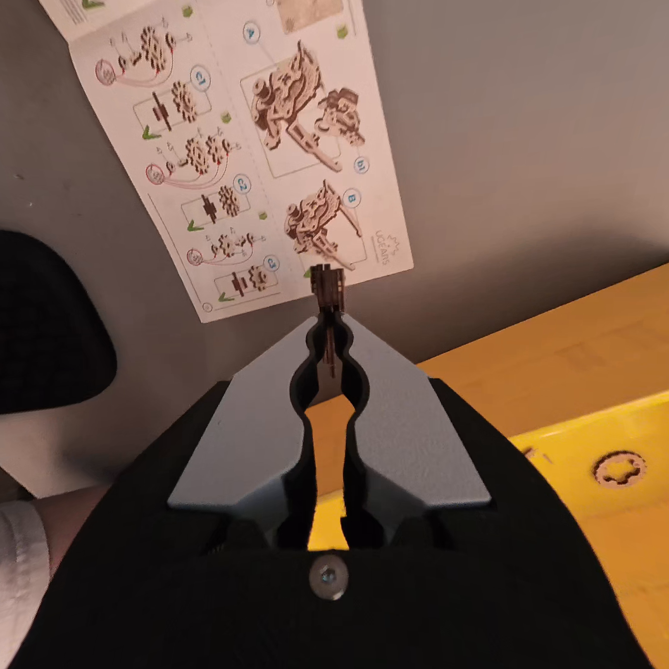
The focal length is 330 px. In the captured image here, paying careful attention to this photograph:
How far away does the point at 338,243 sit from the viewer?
0.196 meters

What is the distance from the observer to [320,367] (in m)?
0.231

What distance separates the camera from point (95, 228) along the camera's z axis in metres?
0.206

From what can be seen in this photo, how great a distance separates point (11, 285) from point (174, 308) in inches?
3.74

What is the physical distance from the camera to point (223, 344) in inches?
9.08

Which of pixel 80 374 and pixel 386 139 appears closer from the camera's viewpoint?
pixel 386 139

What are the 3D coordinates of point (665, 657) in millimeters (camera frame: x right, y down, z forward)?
(191, 187, 185)

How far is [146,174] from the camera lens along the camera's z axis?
0.191 metres

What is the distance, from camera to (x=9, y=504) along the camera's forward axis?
9.40 inches

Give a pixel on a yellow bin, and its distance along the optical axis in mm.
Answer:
[581,378], 130 mm

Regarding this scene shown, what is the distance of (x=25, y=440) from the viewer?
288 millimetres

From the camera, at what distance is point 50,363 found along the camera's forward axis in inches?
9.06

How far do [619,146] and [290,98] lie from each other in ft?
0.535

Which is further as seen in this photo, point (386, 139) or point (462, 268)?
point (462, 268)

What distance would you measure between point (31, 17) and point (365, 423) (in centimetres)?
24.9

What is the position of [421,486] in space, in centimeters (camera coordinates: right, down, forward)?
(1.8, 3.1, 6.6)

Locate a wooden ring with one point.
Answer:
(620, 469)

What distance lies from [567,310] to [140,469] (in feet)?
0.687

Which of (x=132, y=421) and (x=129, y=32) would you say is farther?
(x=132, y=421)
